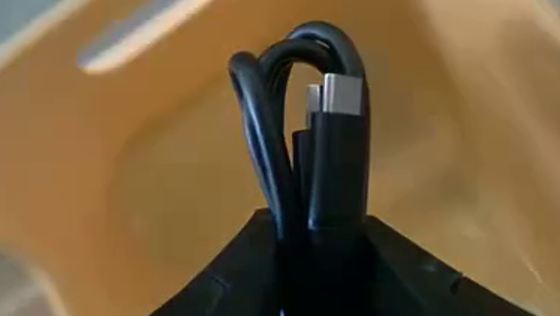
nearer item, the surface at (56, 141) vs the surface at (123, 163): The surface at (56, 141)
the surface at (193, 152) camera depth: 184mm
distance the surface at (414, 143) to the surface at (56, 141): 122mm
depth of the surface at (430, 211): 174mm
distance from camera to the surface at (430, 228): 174mm
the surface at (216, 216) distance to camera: 182mm
